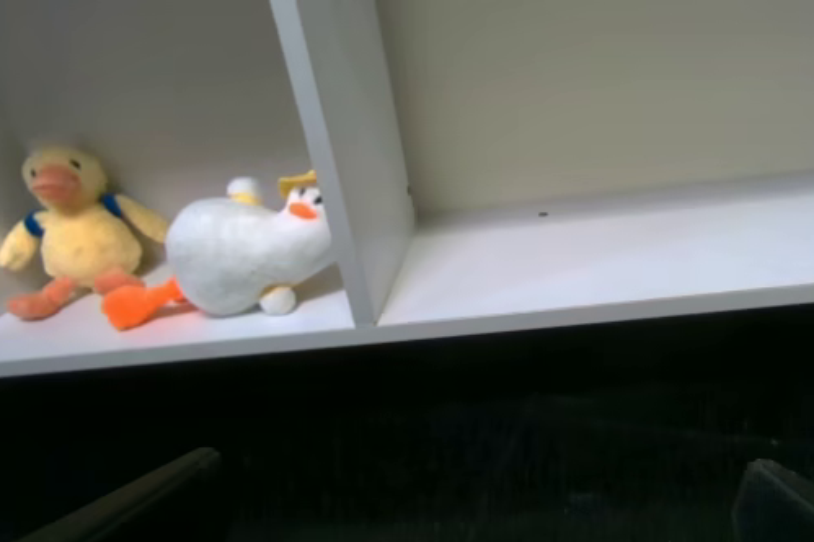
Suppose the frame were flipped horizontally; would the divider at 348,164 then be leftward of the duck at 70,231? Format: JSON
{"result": "yes"}

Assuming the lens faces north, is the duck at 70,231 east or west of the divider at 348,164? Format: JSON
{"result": "west"}

